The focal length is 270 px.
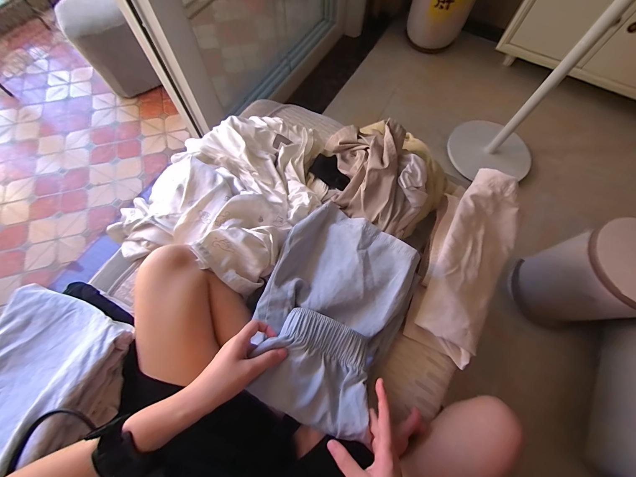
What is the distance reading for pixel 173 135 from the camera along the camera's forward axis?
1.144 m

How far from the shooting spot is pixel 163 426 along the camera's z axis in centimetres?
28.1

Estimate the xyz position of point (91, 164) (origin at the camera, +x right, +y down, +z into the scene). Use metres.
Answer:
(-0.880, -0.288, 1.049)

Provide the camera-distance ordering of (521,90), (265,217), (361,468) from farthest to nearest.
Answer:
(521,90) > (265,217) > (361,468)

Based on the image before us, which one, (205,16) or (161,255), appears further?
(205,16)

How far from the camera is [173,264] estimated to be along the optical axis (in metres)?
0.389

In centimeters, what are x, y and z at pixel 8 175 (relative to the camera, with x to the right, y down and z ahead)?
(-120.2, -24.6, 104.9)

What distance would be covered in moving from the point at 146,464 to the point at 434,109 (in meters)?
1.487

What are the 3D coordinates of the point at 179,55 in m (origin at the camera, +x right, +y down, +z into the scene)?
(-0.357, -0.473, 0.697)

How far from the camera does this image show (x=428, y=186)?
20.64 inches

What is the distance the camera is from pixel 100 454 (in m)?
0.265

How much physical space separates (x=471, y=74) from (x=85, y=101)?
1.822 metres

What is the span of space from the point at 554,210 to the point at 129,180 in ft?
5.475

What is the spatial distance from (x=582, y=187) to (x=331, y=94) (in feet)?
3.699

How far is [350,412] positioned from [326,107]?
3.848ft

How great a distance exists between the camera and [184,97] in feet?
2.680

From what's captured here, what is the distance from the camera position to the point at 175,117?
113.4 cm

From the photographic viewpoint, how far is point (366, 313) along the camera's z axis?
45.4cm

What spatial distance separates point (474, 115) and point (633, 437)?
1.209m

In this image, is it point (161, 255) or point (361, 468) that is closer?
point (361, 468)

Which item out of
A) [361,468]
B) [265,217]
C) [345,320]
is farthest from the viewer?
[265,217]

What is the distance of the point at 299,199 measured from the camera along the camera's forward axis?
533 mm
